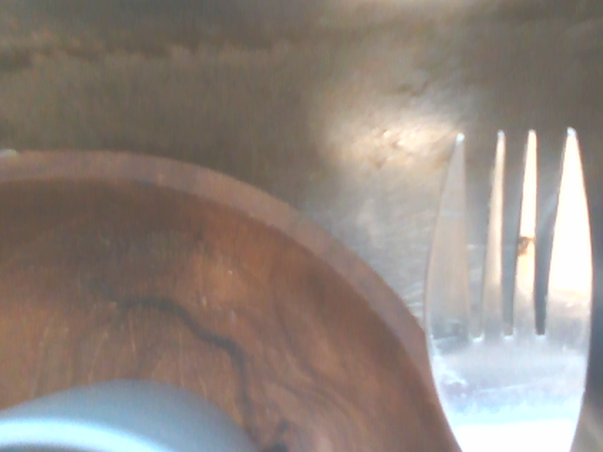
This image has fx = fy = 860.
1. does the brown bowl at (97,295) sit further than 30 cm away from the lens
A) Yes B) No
B
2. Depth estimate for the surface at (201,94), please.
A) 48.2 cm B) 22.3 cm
B
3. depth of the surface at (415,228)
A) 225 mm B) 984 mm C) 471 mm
A
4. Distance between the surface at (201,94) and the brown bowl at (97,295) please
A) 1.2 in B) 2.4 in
B
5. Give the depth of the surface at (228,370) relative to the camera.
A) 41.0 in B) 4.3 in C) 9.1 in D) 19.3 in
C
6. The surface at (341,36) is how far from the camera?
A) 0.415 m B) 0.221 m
B
